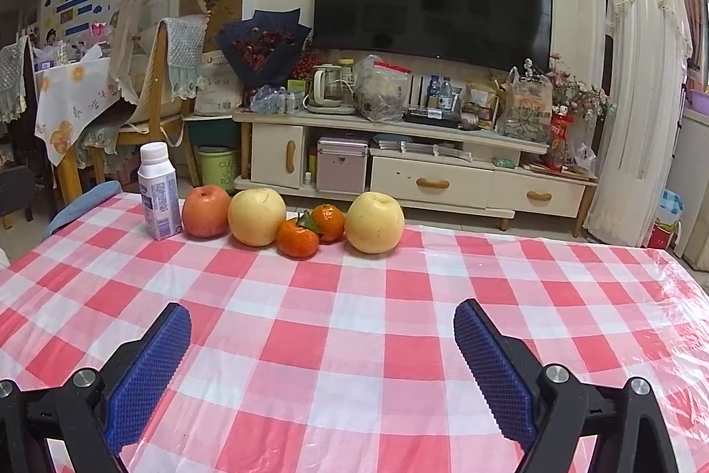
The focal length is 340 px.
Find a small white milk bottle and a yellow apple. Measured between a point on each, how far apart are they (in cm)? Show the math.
Small white milk bottle: at (159, 192), depth ≈ 42.5 cm
Yellow apple: at (257, 215), depth ≈ 42.7 cm
Offset in the image plane ≈ 14.6 cm
Depth offset = 42.7 - 42.5 = 0.2 cm
Straight-line distance = √(offset in the image plane² + depth offset²) = √(14.6² + 0.2²) = 14.6 cm
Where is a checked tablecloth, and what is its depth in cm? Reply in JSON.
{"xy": [323, 343], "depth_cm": 30.1}
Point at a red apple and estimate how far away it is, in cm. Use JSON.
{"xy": [207, 212], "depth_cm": 44.4}
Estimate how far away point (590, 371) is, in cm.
23.8
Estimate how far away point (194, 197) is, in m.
0.450
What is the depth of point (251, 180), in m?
1.586
